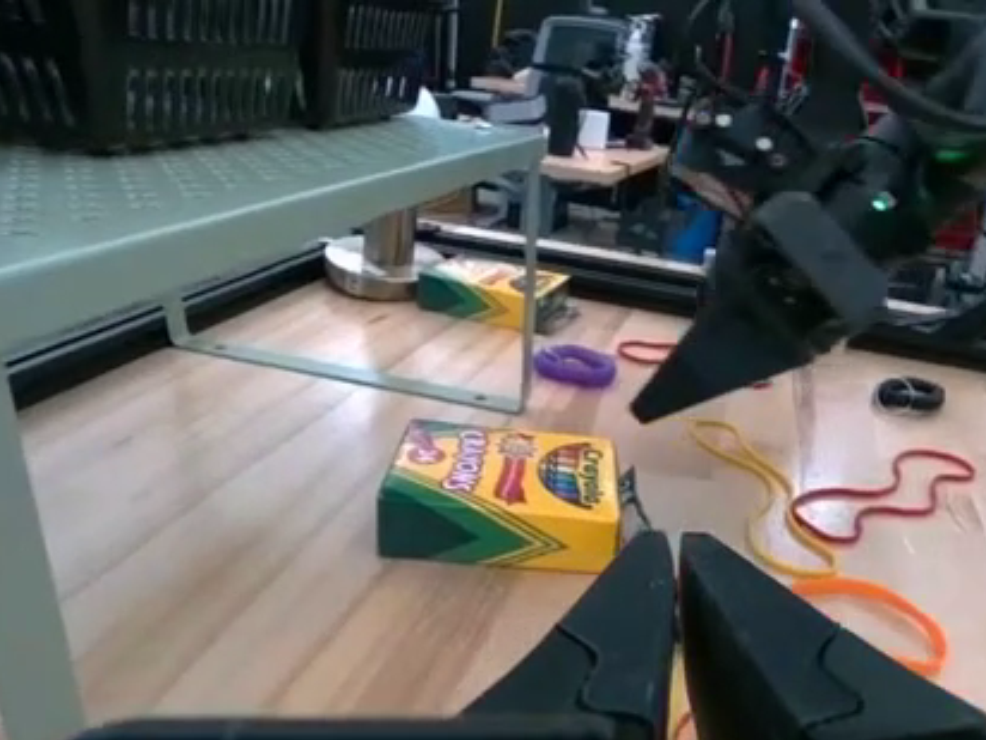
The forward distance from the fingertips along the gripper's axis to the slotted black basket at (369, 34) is 25.4 cm.
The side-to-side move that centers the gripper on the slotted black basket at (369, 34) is 10.8 cm left.
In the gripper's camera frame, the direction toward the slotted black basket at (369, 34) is up.
